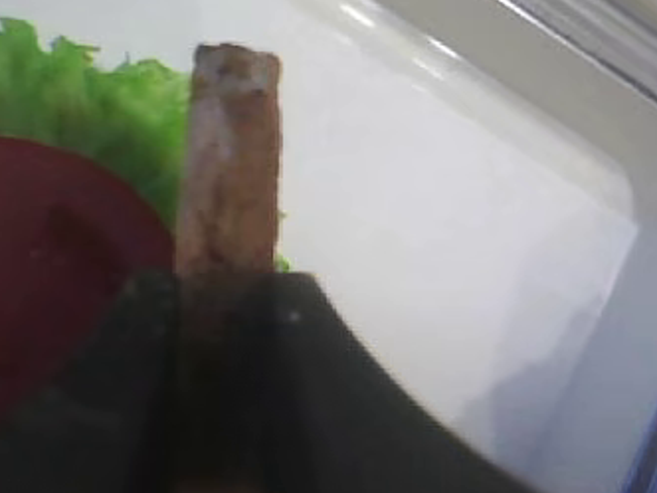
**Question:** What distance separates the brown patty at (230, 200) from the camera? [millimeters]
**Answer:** about 124 millimeters

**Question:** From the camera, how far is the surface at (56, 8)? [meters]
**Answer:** about 0.216 meters

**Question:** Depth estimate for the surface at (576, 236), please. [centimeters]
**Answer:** about 27.6 centimeters

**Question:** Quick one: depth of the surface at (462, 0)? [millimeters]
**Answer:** about 236 millimeters

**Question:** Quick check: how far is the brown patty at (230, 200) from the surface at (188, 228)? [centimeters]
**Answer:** about 0.6 centimeters

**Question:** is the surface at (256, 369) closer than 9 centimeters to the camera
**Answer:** no

